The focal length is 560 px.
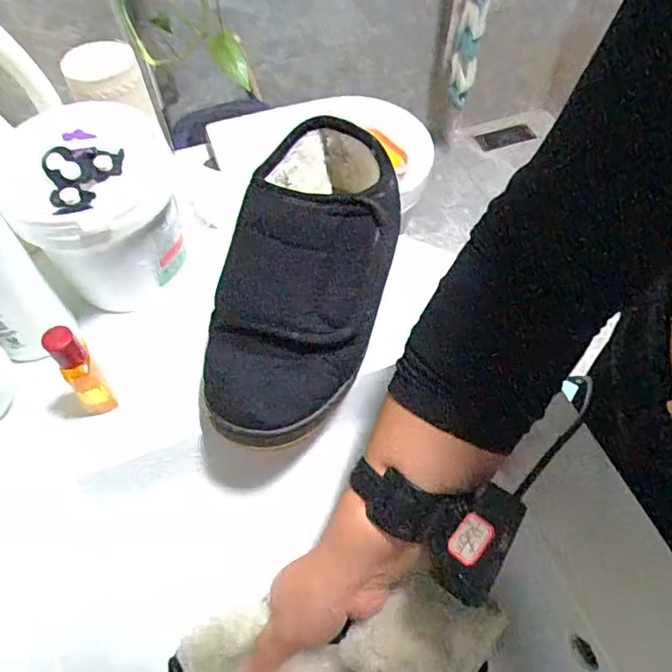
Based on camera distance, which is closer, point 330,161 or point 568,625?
point 568,625

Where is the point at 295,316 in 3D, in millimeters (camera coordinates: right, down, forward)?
(-29, -14, 395)

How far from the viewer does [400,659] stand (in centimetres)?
38.9

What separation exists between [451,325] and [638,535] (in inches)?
7.70

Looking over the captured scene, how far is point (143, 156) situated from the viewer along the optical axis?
3.420ft

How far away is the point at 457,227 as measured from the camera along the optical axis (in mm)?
1707

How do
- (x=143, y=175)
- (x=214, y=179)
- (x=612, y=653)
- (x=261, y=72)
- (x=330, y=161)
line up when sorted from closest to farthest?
(x=612, y=653) → (x=330, y=161) → (x=143, y=175) → (x=214, y=179) → (x=261, y=72)

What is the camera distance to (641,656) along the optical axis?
0.36 meters

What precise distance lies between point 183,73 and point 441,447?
1.12 metres

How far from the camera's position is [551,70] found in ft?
6.05

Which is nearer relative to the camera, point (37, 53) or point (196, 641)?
point (196, 641)

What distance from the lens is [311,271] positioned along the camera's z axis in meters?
0.40

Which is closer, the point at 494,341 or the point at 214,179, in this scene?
the point at 494,341

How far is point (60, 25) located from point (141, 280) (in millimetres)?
218

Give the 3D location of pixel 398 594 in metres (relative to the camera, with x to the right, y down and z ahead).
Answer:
(0.045, 0.187, 0.404)

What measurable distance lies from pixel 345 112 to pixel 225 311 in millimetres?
909

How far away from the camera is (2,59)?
0.43 m

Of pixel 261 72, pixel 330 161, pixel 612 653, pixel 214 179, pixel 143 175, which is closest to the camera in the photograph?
pixel 612 653

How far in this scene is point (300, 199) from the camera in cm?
39.8

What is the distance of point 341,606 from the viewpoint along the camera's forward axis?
1.242 ft

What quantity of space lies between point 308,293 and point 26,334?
22.8 cm

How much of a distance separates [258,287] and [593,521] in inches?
11.43

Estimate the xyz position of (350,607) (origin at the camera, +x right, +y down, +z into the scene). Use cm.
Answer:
(1.0, 18.5, 38.0)
